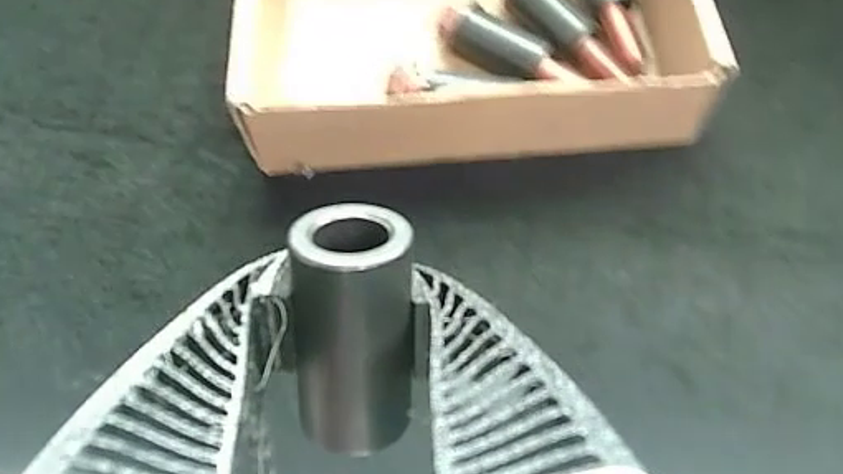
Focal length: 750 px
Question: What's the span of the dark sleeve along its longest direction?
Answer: It's about 42 millimeters long.

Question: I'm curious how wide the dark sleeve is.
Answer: 20 millimeters, roughly.

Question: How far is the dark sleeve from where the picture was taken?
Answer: 115 millimeters from the camera.

